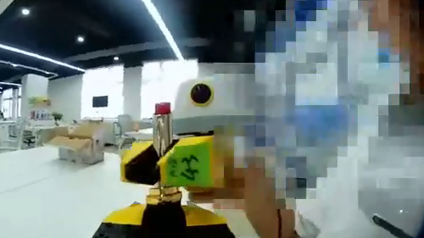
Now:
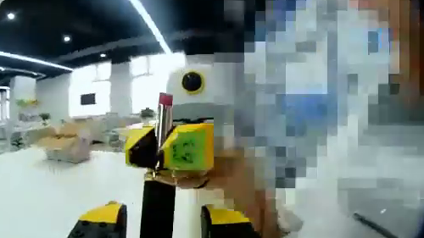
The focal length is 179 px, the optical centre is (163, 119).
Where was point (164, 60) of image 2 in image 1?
[176, 66]
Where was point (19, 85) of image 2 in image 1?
[31, 83]
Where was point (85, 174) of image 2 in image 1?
[98, 175]
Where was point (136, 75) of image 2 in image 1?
[148, 80]
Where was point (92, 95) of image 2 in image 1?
[105, 97]
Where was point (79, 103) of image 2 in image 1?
[91, 105]
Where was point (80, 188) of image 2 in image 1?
[93, 190]
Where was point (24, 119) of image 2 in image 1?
[35, 118]
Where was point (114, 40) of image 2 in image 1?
[128, 43]
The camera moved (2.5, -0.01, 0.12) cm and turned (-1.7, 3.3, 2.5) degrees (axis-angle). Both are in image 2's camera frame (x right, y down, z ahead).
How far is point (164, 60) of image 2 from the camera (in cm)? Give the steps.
Match in image 1: (176, 66)
Lens distortion: small
With the camera's turn undone = (176, 66) rotated by (1.7, -3.3, -2.5) degrees = (163, 60)
Shift in x = 163 - 164 = -1 px, too small to triangulate
Depth ~ 555.8 cm
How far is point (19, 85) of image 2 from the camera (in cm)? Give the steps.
Match in image 1: (31, 83)
Lens distortion: too large to triangulate
Depth ~ 402.1 cm
